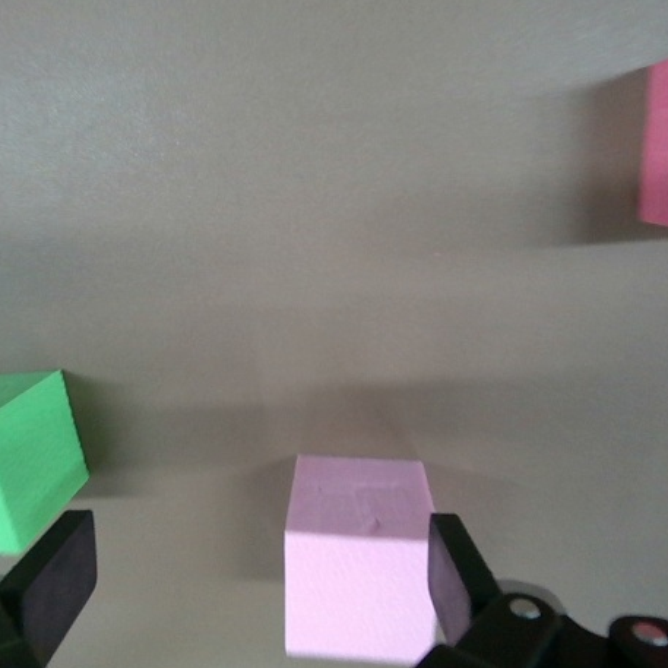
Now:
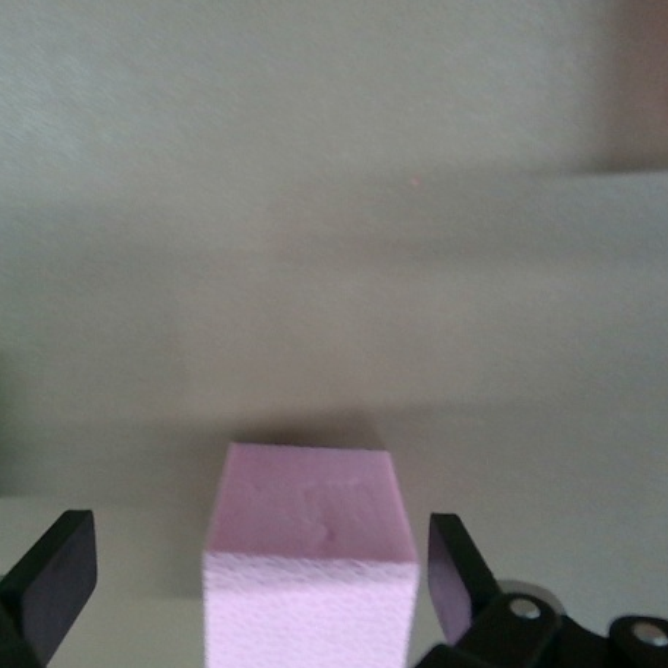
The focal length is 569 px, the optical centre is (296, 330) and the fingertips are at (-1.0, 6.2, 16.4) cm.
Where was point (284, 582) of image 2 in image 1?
[344, 558]
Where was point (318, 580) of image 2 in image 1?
[369, 555]
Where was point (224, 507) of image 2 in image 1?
[296, 500]
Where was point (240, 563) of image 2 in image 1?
[310, 542]
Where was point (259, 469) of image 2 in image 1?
[321, 473]
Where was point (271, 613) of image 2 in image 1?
[334, 581]
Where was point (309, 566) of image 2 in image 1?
[363, 545]
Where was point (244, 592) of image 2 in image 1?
[314, 564]
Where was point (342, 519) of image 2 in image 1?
[386, 512]
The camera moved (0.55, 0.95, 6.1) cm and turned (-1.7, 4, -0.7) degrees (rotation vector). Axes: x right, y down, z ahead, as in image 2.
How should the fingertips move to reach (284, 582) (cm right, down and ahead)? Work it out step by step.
Same point in image 1: (344, 558)
Lens distortion: small
With the camera's turn undone = (344, 558) rotated by (1.7, -4, 0.7) degrees = (301, 538)
Shift in y = 538 - 582 = -44 px
Pixels from centre = 538 - 330 = 208 px
Depth = (focal length * move down - pixels from centre * move ahead) / shift = (569 * 0.95 - 208 * 6.1) / (-44) = (540.55 - 1268.8) / (-44) = -728.25 / (-44) = 16.6 cm
Right of the camera = (x - centre x) * depth / focal length = (284 - 296) * 16.6 / 569 = -0.4 cm
Down from the camera = (y - centre y) * depth / focal length = (582 - 330) * 16.6 / 569 = 7.4 cm
From the fingertips = (right, down, depth) - fingertips = (-0.4, 7.4, 16.6) - (-1.0, 6.2, 16.4) = (0.6, 1.2, 0.2) cm
Between the fingers? maybe
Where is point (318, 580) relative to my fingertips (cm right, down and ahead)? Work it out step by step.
Same point in image 1: (369, 555)
Lens distortion: small
With the camera's turn undone = (369, 555) rotated by (1.7, -4, 0.7) degrees = (326, 535)
Shift in y = 535 - 580 = -45 px
Pixels from centre = 535 - 330 = 205 px
Depth = (focal length * move down - pixels from centre * move ahead) / shift = (569 * 0.95 - 205 * 6.1) / (-45) = (540.55 - 1250.5) / (-45) = -709.95 / (-45) = 15.8 cm
Right of the camera = (x - centre x) * depth / focal length = (318 - 296) * 15.8 / 569 = 0.6 cm
Down from the camera = (y - centre y) * depth / focal length = (580 - 330) * 15.8 / 569 = 6.9 cm
From the fingertips = (right, down, depth) - fingertips = (0.6, 6.9, 15.8) - (-1.0, 6.2, 16.4) = (1.6, 0.7, -0.6) cm
Between the fingers? yes
